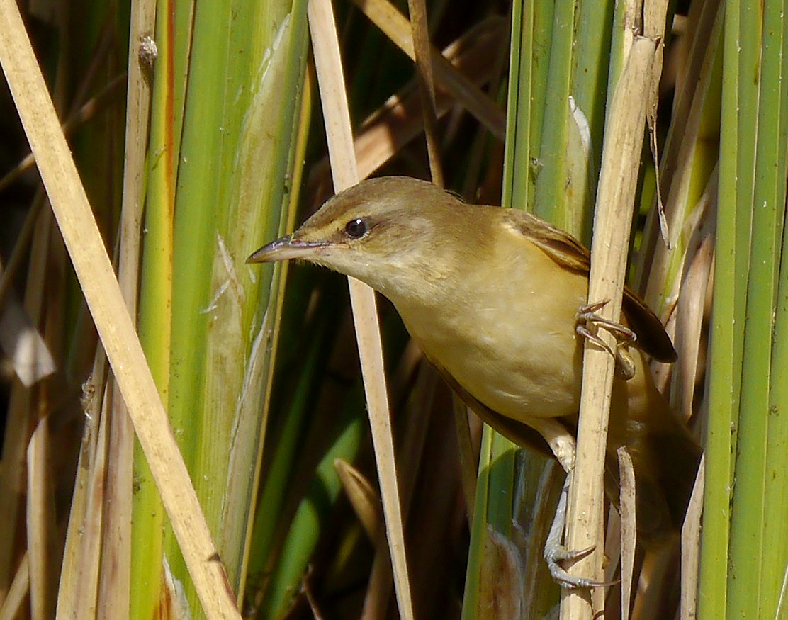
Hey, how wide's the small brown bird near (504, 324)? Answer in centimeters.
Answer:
5.4 centimeters
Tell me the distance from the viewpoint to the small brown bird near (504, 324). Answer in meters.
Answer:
0.435 meters
